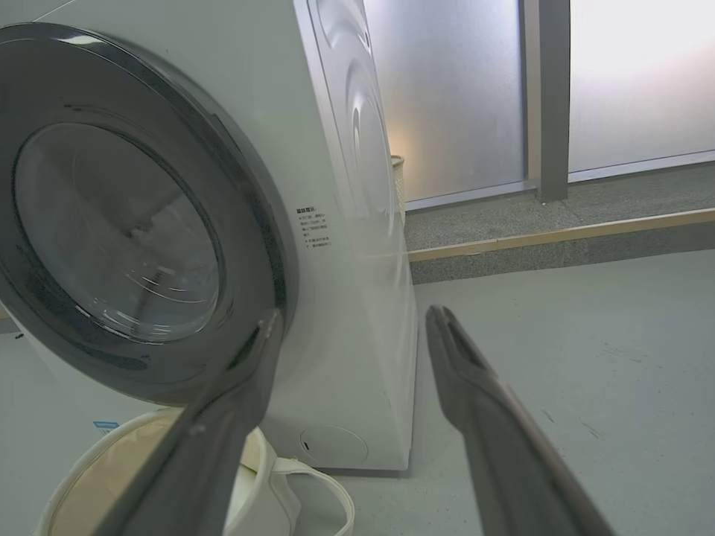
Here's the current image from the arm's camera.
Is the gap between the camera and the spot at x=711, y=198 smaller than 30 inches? no
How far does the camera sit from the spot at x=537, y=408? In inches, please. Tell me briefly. It's 27.0 inches away.
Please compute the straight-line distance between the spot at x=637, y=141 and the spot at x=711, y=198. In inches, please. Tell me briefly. It comes to 12.3 inches.
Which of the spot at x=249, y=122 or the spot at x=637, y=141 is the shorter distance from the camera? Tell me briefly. The spot at x=249, y=122, it seems.
